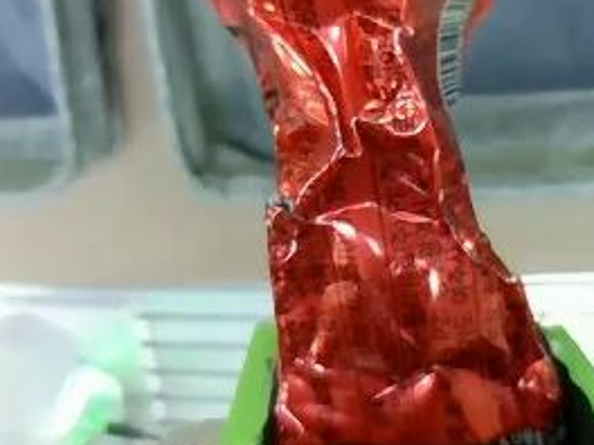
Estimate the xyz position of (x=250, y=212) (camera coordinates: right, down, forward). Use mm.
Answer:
(-30, -6, 524)

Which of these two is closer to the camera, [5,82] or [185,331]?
[5,82]

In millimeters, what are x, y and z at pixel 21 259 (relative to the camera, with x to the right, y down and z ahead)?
(-198, 29, 570)

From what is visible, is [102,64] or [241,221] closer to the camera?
[102,64]

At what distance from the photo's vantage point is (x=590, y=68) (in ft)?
1.463

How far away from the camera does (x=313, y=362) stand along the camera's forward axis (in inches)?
4.93

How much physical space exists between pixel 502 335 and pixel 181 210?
16.66 inches

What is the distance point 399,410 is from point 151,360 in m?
0.661

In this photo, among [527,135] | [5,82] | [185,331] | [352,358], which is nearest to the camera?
[352,358]

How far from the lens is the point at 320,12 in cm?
12.4

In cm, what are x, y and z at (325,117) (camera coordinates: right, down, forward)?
(0.4, -1.6, 12.6)

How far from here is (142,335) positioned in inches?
29.37

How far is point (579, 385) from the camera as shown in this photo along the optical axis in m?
0.124

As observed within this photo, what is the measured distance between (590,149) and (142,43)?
10.85 inches

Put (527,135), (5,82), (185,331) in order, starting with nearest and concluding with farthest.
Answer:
(527,135) → (5,82) → (185,331)

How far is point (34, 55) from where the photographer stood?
1.646ft

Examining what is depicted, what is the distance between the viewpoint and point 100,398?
0.747 meters

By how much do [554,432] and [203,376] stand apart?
2.148 feet

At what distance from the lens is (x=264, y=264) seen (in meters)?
0.536

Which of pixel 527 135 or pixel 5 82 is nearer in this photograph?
pixel 527 135

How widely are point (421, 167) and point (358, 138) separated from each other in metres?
0.011

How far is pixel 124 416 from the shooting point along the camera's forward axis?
30.42 inches
